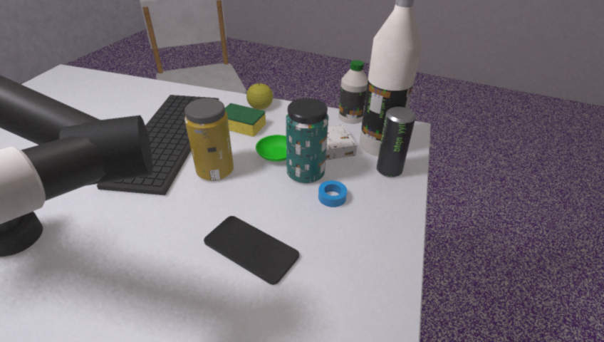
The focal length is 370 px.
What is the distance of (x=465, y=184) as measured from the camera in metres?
2.132

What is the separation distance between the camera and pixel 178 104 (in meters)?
0.923

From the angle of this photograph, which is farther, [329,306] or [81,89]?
[81,89]

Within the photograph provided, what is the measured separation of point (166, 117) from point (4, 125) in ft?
1.763

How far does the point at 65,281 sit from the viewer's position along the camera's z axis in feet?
1.797

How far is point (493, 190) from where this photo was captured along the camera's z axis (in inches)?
82.61

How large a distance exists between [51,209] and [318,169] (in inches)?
18.99

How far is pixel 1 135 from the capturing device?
837mm

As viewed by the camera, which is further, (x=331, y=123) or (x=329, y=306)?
(x=331, y=123)

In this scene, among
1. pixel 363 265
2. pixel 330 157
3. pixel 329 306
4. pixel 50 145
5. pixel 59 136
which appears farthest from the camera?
pixel 330 157

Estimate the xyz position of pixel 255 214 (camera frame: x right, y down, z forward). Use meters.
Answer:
(-0.082, 0.077, 0.659)

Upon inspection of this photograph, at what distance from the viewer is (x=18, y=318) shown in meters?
0.503

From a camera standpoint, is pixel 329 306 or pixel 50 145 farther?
pixel 329 306

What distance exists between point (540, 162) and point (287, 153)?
219.6cm

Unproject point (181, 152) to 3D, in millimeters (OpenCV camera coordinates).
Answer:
(-249, -39, 772)

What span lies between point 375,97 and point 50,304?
62.5 centimetres

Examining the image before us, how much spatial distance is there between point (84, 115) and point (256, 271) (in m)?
0.318

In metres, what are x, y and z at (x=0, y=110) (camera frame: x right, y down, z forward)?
(-0.274, -0.055, 0.339)

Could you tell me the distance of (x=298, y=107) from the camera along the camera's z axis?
2.150 ft

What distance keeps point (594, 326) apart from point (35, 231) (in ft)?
6.186

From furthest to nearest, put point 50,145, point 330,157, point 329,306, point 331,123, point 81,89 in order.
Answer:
point 81,89 > point 331,123 > point 330,157 > point 329,306 > point 50,145

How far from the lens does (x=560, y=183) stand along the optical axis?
2156mm

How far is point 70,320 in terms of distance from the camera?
0.501 m
